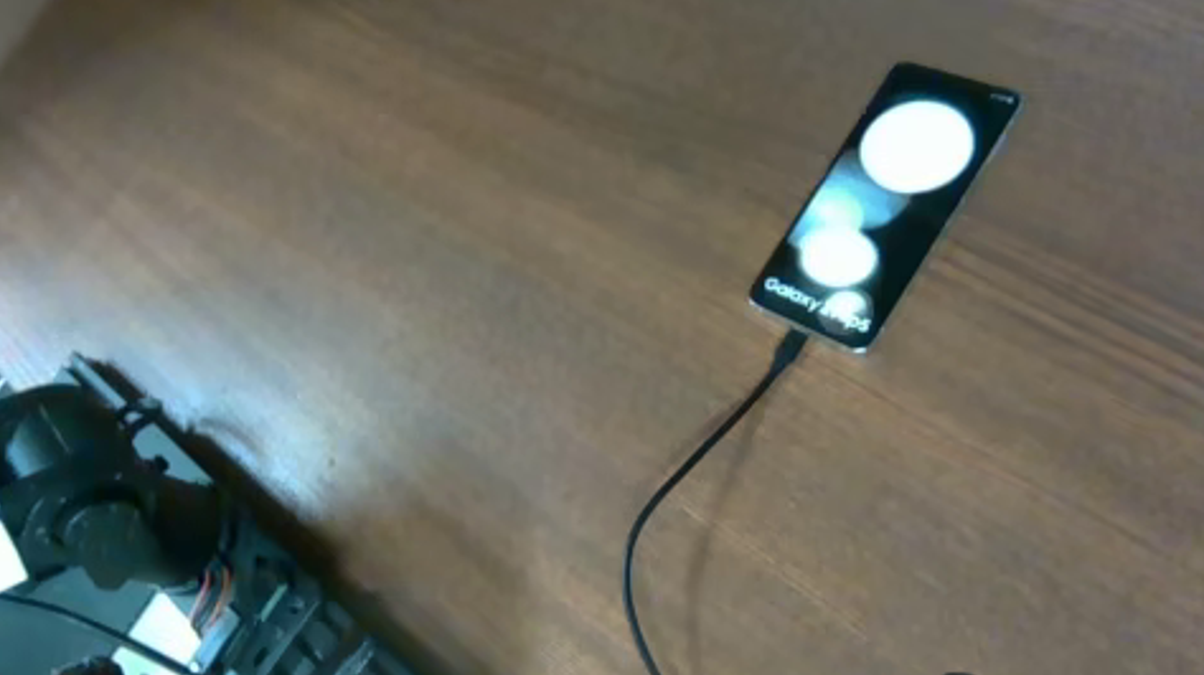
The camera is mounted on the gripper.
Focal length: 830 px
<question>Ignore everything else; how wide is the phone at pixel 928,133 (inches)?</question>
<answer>2.7 inches</answer>
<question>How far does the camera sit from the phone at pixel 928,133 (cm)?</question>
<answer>44.3 centimeters</answer>
